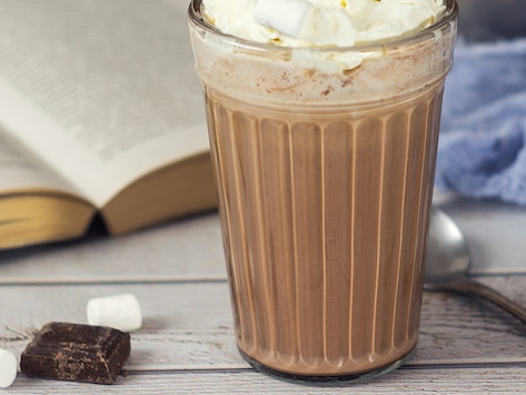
Operator: What depth does the camera see the glass rim at? Reply in plain English.
Robot: The camera is separated from the glass rim by 45 cm.
Operator: Not the length, the width: how wide is the marshmallow on table at (115, 312)? Reply in plain English.
Robot: The real width of the marshmallow on table at (115, 312) is roughly 1 cm.
Operator: What is the longest measurement of the chocolate chunk at (76, 353)? Reply in plain English.
Robot: The longest visible dimension of the chocolate chunk at (76, 353) is 3 cm.
Operator: Which is bigger, the marshmallow on table at (115, 312) or the glass rim? Reply in plain English.
Robot: Of the glass rim and the marshmallow on table at (115, 312), the object with the longer maximum extent is the glass rim.
Operator: Distance from camera: which is greater, the marshmallow on table at (115, 312) or the white marshmallow at (283, 12)? Reply in plain English.
Robot: Comparing how far the marshmallow on table at (115, 312) and the white marshmallow at (283, 12) are from the camera, the farther is the marshmallow on table.
